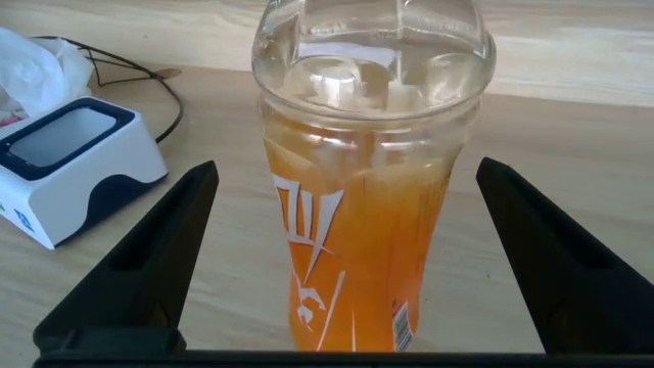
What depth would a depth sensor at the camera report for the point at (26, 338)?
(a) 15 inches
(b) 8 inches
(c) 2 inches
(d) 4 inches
(b)
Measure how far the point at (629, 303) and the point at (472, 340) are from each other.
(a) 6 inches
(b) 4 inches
(a)
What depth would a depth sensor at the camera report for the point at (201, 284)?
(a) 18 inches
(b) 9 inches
(b)
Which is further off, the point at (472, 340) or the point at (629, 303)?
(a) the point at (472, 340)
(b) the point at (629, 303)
(a)
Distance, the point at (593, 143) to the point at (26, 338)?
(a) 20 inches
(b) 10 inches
(a)
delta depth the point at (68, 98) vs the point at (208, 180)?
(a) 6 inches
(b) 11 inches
(b)
